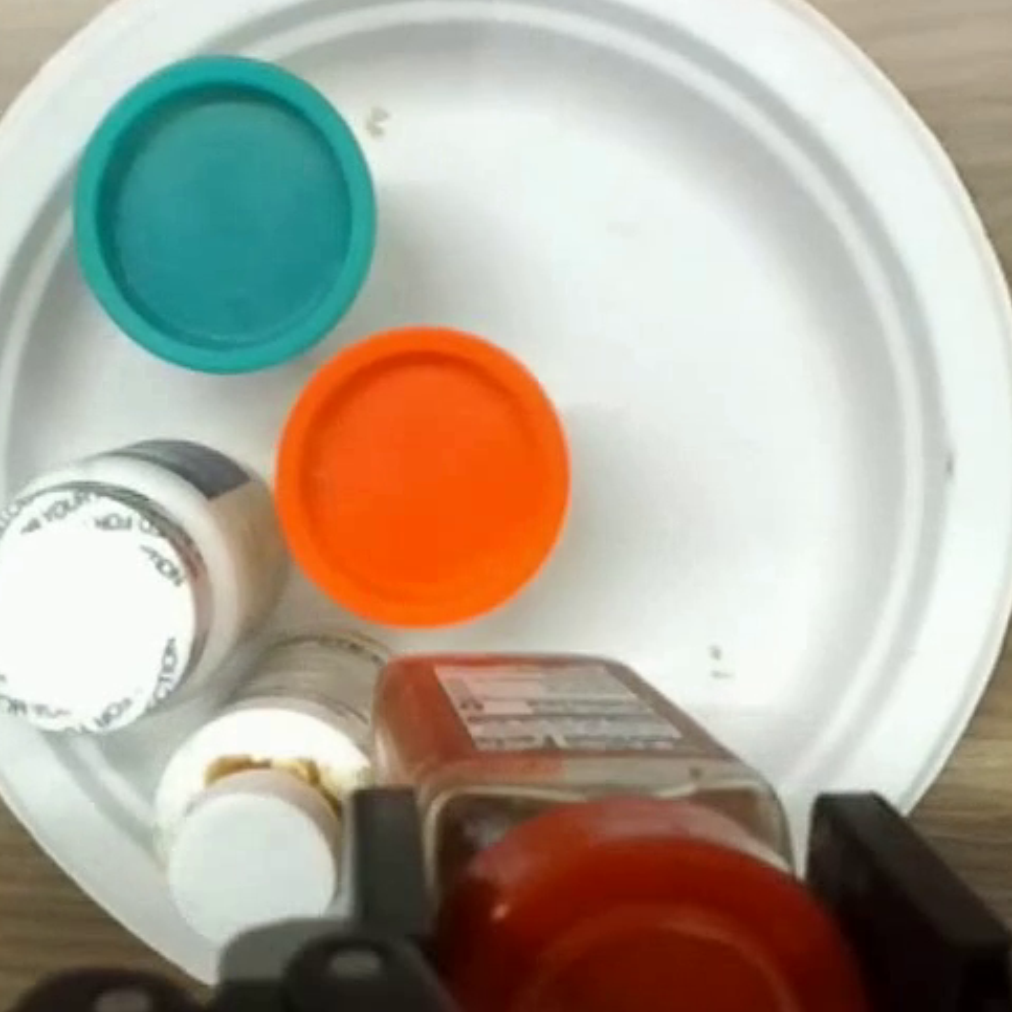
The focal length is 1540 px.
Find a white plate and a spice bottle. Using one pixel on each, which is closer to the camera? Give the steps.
White plate: pixel (667, 191), depth ≈ 29.7 cm
Spice bottle: pixel (128, 564), depth ≈ 23.9 cm
Comparison: 23.9 < 29.7
Closer to the camera: spice bottle
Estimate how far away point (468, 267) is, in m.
0.306
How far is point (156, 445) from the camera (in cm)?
28.3
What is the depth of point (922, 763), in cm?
29.4
